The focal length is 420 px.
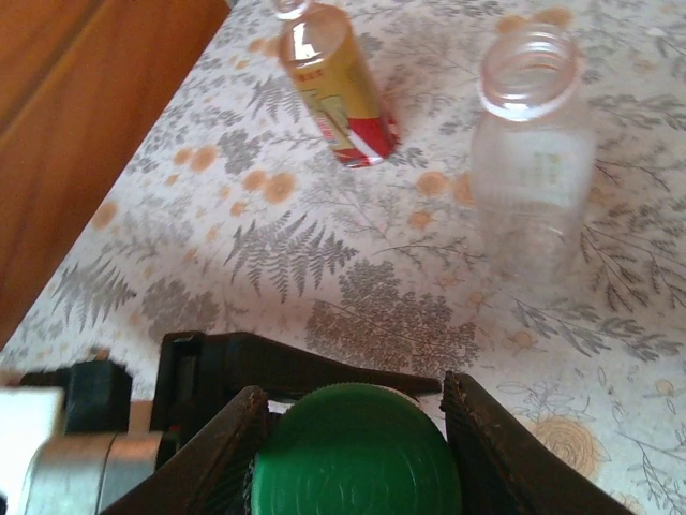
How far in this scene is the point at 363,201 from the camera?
421 mm

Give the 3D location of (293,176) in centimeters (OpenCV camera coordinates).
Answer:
(-5.9, -9.6, 47.5)

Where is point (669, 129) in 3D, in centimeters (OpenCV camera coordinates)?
(26.0, -10.6, 33.1)

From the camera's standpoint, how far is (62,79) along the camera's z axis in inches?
22.93

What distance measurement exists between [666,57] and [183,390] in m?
0.452

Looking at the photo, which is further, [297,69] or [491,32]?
[491,32]

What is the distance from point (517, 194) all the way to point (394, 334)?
0.572 feet

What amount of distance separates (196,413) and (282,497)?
0.240 ft

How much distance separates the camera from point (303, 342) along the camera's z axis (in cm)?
38.3

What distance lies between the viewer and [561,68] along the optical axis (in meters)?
0.168

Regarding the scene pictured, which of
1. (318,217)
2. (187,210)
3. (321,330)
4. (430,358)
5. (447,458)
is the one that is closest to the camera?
(447,458)

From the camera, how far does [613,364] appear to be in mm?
282

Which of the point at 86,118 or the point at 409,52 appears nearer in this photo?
the point at 409,52

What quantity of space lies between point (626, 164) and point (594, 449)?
21.9 centimetres

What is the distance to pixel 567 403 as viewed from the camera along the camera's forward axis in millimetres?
284

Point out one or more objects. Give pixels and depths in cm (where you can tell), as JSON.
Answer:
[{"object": "clear bottle", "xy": [531, 150]}, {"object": "dark green cap", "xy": [354, 456], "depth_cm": 8.0}]

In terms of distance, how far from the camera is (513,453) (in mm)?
61

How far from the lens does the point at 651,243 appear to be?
0.994 feet
